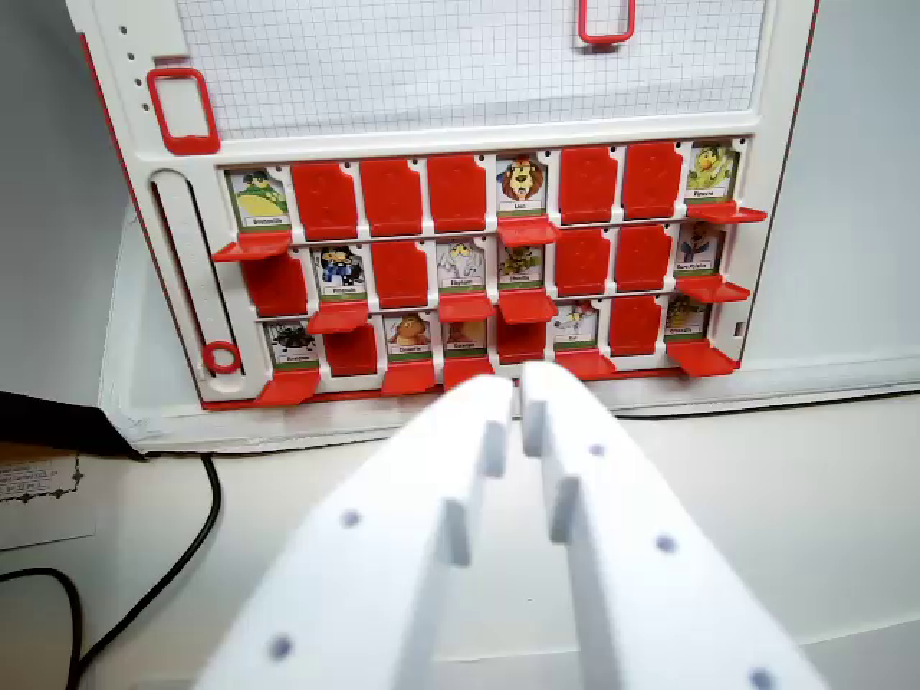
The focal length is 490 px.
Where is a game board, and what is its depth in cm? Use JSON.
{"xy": [475, 86], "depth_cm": 22.2}
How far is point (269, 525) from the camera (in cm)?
28.1
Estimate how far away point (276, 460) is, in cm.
29.4
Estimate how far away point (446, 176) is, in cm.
23.7
